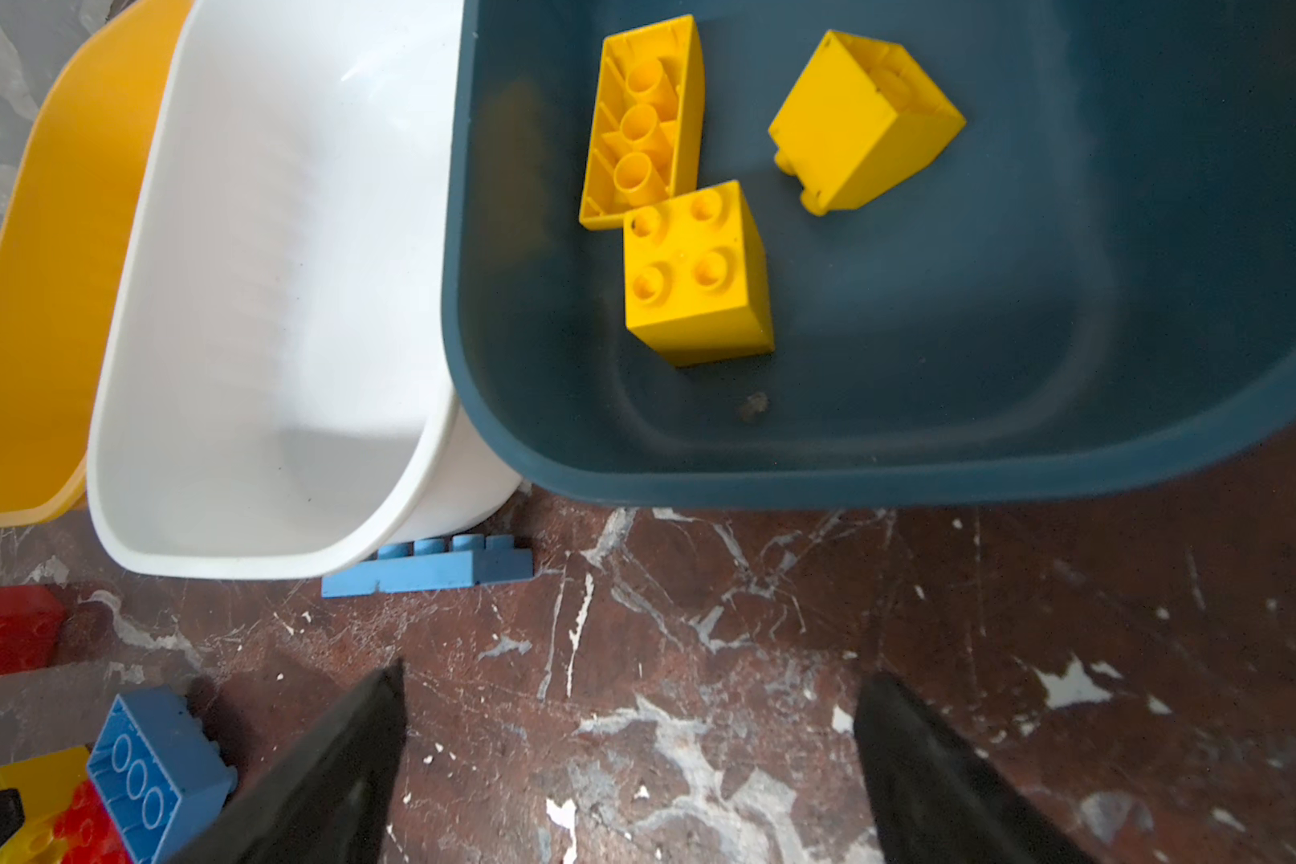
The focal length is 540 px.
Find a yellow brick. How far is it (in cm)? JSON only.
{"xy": [864, 123], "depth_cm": 13.7}
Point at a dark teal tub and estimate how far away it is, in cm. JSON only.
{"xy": [1137, 270], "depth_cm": 12.2}
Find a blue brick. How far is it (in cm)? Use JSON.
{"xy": [157, 772], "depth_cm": 21.6}
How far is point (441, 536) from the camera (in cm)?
17.5
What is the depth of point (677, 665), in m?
0.159
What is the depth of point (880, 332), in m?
0.150
